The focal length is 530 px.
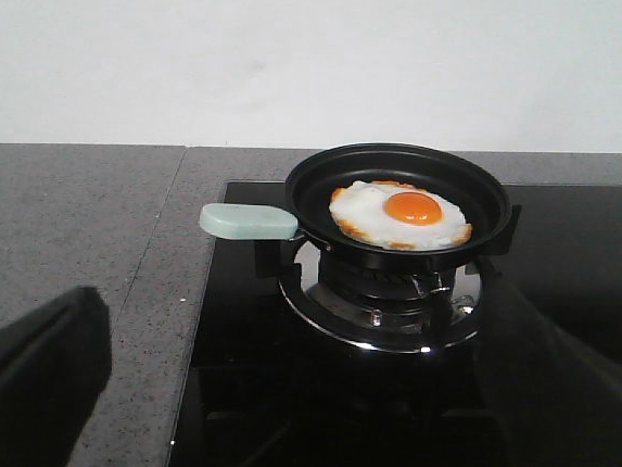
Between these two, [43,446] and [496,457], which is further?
[496,457]

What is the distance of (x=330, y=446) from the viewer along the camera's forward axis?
0.313 meters

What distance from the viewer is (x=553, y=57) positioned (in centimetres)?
62.3

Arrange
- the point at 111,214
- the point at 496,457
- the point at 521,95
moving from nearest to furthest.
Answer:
the point at 496,457, the point at 111,214, the point at 521,95

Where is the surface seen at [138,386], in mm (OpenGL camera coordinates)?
(-112, -99, -351)

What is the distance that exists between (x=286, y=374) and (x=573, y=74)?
0.517 metres

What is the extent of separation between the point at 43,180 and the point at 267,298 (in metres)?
0.318

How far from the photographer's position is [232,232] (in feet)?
0.859

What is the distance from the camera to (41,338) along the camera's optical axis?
78 millimetres

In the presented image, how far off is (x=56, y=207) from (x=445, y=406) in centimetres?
41.1

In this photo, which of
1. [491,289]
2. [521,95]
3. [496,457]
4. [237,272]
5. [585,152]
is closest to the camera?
[491,289]

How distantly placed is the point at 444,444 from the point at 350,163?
0.779 ft

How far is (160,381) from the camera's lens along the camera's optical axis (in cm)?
35.4

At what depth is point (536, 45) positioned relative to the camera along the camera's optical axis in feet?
2.017

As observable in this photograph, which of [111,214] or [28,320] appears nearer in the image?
[28,320]

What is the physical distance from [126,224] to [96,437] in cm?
23.9

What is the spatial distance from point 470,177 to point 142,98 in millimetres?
402

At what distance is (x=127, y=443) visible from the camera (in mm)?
316

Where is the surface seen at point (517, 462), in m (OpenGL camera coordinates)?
(0.034, -0.037, -0.090)

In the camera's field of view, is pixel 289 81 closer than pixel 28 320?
No

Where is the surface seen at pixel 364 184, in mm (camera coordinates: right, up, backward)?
(43, 40, -431)

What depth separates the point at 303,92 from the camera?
25.09 inches

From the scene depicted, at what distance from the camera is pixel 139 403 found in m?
0.339
